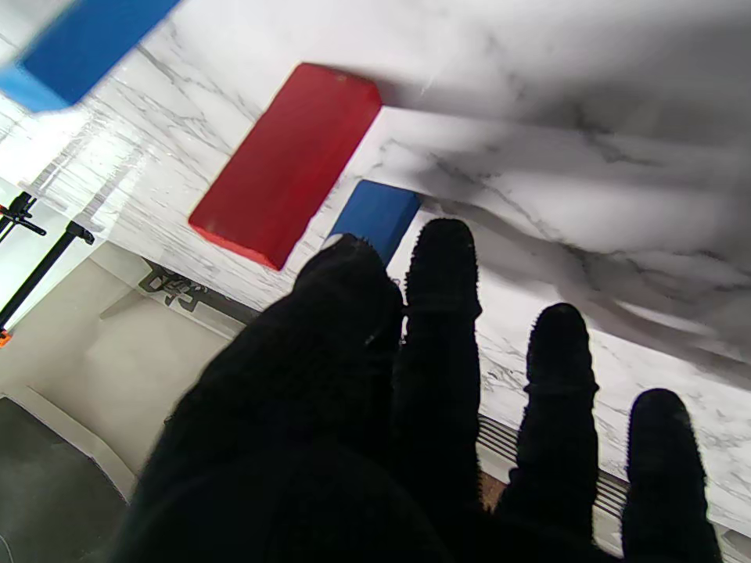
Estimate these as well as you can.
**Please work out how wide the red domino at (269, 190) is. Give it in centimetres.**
2.0 centimetres

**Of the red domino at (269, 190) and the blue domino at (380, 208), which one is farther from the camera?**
The blue domino

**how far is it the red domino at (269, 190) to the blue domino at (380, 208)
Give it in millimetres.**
40 millimetres

